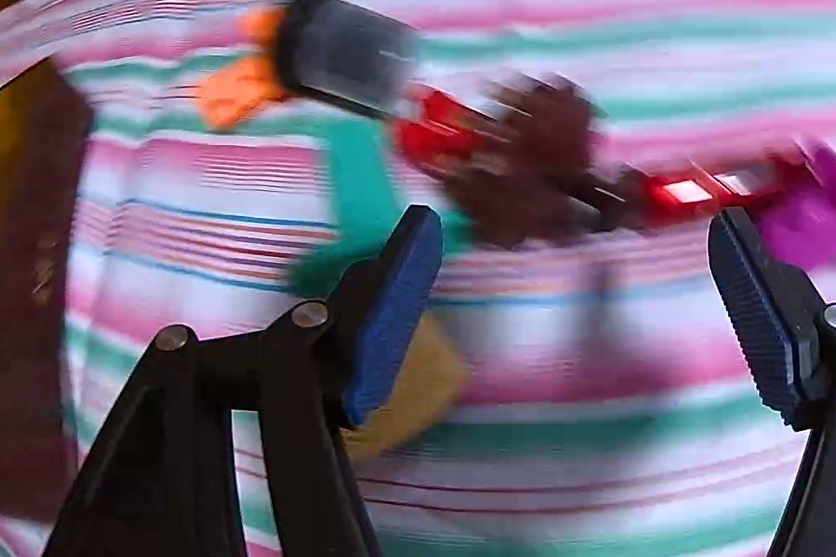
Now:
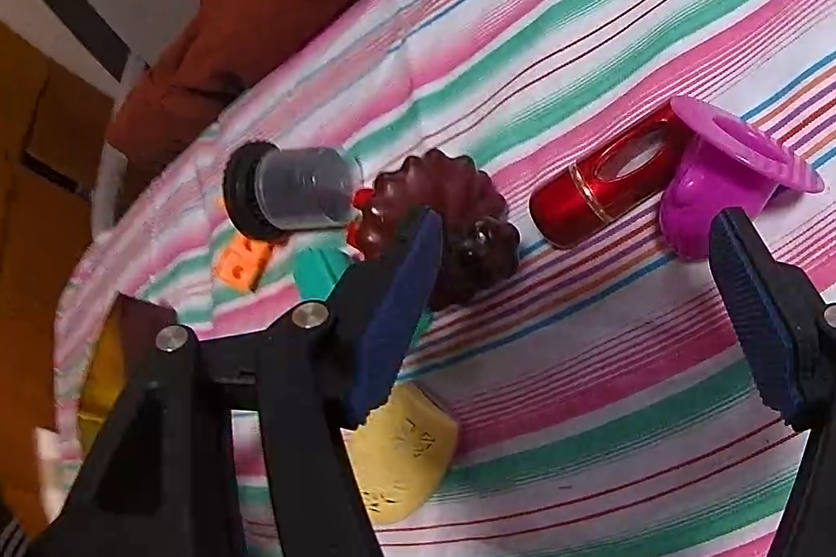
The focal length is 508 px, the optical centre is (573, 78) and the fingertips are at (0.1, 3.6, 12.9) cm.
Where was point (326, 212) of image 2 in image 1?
[375, 92]
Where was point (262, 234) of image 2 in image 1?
[273, 79]
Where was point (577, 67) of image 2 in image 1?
[689, 81]
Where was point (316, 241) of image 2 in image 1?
[334, 118]
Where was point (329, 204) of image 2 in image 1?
[380, 86]
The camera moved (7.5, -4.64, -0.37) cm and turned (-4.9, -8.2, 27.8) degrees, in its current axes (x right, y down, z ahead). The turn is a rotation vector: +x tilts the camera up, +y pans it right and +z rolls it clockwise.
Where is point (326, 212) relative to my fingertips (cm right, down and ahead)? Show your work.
Same point in image 1: (375, 92)
Lens distortion: too large to triangulate
Depth by eye ~ 22.5 cm
Right of the camera ~ -12.3 cm
Down from the camera ~ 6.6 cm
Offset = (right, down, depth) - fingertips = (-12.3, 6.6, 22.5) - (0.1, 3.6, 12.9) = (-12.4, 3.0, 9.6) cm
Is that point where the fingertips would close? no
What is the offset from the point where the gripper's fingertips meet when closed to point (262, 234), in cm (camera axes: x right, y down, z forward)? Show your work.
Same point in image 1: (273, 79)
Lens distortion: too large to triangulate
Depth by eye ~ 22.8 cm
Right of the camera ~ -16.9 cm
Down from the camera ~ 8.4 cm
Offset = (right, down, depth) - fingertips = (-16.9, 8.4, 22.8) - (0.1, 3.6, 12.9) = (-17.0, 4.8, 9.9) cm
Is that point where the fingertips would close? no
